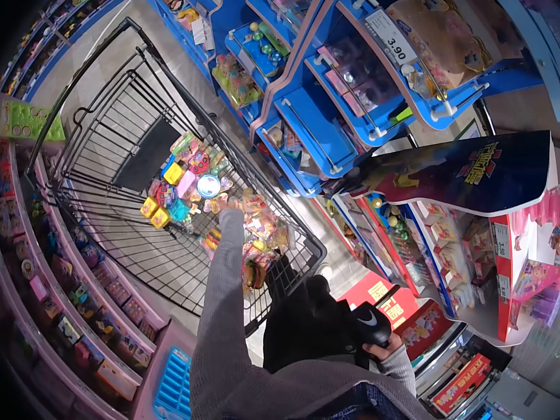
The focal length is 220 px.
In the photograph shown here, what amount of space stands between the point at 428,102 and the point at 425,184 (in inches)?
8.96

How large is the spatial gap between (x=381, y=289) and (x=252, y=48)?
1718mm

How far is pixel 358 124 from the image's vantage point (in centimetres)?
44.3

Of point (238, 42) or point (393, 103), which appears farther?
point (238, 42)

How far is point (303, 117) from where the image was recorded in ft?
2.049

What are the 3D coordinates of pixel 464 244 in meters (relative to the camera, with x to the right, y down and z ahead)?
(0.500, 0.095, 0.424)

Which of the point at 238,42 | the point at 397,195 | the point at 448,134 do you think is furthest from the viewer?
the point at 448,134

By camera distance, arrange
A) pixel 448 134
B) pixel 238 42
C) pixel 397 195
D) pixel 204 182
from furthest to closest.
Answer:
pixel 448 134 → pixel 204 182 → pixel 238 42 → pixel 397 195

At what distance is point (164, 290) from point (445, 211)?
72.6cm

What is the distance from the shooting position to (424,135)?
1.307m

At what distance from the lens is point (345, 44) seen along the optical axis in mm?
359

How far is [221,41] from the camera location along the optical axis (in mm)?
629

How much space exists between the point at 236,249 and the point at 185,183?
1.268 feet

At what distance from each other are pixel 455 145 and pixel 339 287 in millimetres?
1232

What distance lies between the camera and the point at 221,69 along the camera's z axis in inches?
27.49

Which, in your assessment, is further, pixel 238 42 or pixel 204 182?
pixel 204 182

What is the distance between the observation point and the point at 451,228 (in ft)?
1.381

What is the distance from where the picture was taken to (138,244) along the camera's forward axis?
0.550 metres

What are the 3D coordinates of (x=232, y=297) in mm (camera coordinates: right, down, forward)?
(-90, 160, 368)

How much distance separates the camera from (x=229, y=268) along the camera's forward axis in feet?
1.464

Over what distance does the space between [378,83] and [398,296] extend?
1674mm

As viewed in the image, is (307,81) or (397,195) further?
(307,81)

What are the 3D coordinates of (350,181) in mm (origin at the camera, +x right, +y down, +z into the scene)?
(272, -112, 798)
